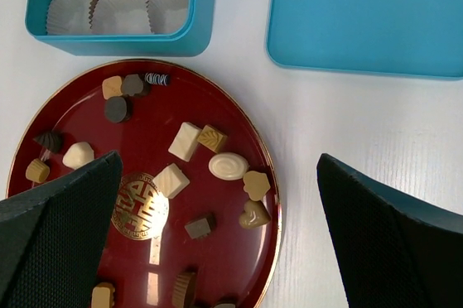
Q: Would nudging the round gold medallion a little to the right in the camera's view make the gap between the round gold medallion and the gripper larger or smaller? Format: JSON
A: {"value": "smaller"}
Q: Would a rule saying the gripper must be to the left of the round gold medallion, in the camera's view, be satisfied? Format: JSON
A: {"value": "no"}
